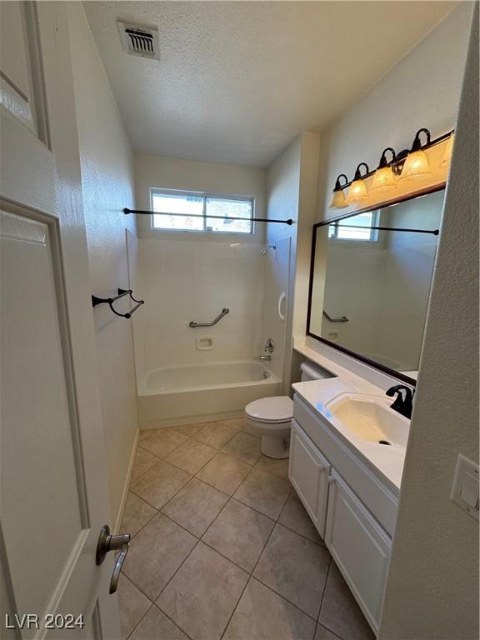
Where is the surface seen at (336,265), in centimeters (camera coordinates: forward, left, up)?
(215, -80, 46)

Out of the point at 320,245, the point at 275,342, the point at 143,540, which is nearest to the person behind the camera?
the point at 143,540

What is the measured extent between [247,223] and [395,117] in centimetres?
190

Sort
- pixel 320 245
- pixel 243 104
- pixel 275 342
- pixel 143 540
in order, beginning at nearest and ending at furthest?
pixel 143 540 < pixel 243 104 < pixel 320 245 < pixel 275 342

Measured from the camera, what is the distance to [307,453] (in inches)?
60.5

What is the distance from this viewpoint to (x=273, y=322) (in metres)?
3.03

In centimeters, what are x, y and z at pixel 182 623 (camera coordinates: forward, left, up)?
(117, 26, -139)

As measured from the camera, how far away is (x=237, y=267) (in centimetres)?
324

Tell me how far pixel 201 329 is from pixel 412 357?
2348 mm

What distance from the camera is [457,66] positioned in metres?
1.19

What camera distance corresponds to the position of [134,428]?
2.35 m

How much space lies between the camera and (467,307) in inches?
20.7

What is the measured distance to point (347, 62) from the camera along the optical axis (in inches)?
58.7

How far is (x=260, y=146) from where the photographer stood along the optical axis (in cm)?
252

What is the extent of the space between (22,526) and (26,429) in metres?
0.12

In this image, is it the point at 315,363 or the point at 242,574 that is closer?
the point at 242,574

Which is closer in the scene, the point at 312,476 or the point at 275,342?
the point at 312,476

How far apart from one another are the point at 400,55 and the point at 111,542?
2490mm

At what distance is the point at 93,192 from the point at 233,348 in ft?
7.99

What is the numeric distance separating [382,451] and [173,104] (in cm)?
256

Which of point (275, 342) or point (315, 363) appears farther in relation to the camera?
point (275, 342)

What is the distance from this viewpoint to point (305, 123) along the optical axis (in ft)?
6.93

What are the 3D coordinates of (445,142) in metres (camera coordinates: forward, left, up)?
(1.23, -0.98, 0.85)
